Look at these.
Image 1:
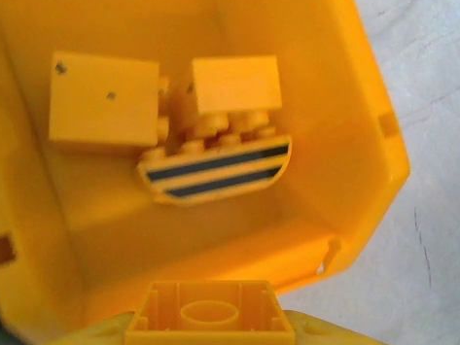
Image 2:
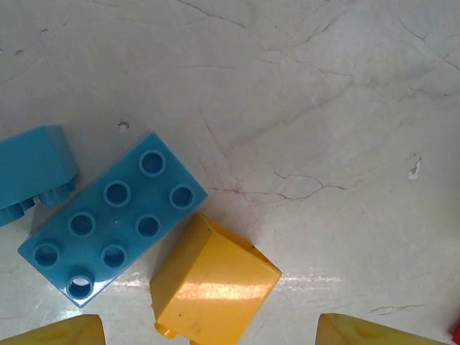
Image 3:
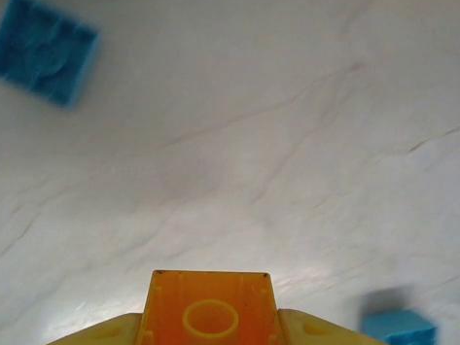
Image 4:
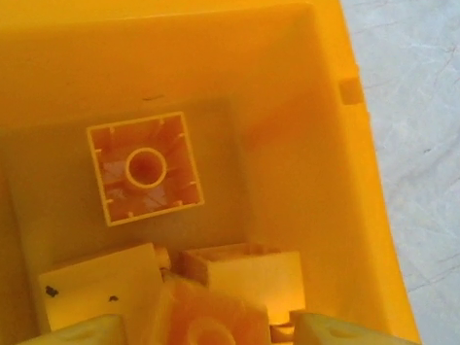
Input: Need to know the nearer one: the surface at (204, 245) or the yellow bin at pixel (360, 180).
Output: The yellow bin at pixel (360, 180)
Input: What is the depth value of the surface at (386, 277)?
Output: 108 mm
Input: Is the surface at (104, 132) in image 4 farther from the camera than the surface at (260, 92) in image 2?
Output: No
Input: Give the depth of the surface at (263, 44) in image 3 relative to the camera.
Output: 179 mm
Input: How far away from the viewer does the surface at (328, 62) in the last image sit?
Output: 109 mm
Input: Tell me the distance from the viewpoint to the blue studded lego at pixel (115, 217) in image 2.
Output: 132 mm
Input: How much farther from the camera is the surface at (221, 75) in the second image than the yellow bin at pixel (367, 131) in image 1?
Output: 38 mm
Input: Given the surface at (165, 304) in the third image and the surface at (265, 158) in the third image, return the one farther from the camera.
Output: The surface at (265, 158) in the third image
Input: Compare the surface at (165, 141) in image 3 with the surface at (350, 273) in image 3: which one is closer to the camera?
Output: The surface at (165, 141) in image 3
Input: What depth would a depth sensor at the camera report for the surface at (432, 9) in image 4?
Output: 216 mm
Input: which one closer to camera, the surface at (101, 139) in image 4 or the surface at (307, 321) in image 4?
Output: The surface at (307, 321) in image 4
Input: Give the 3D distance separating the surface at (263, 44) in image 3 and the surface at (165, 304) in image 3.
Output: 131 mm
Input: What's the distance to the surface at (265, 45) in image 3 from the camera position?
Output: 180 mm
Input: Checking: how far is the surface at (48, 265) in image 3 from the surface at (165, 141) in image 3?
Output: 78 mm
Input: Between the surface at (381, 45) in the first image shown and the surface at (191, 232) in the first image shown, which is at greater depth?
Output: The surface at (381, 45) in the first image shown
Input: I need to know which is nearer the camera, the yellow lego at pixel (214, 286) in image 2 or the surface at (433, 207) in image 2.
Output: The yellow lego at pixel (214, 286) in image 2
